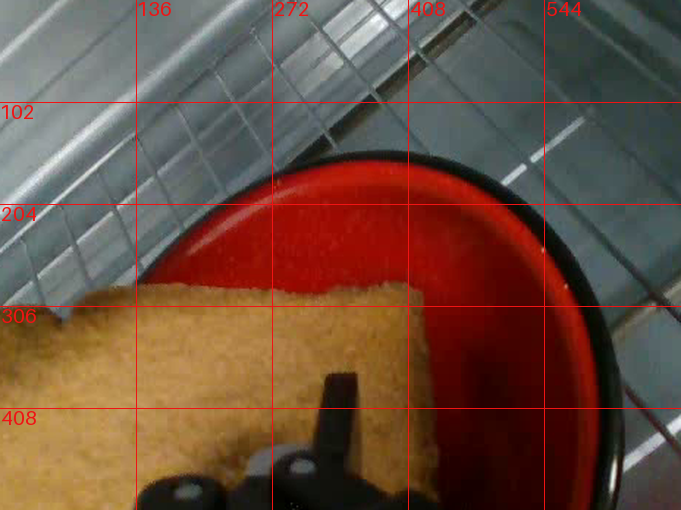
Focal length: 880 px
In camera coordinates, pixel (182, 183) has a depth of 38.9 cm.
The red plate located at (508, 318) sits 20.9 cm from the camera.
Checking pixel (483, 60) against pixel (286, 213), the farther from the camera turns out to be pixel (483, 60).
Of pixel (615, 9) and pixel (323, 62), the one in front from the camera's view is pixel (615, 9).
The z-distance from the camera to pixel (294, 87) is 37.5 cm.
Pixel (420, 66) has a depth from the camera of 33.7 cm.
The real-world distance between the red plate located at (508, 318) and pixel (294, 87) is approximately 19.6 cm.
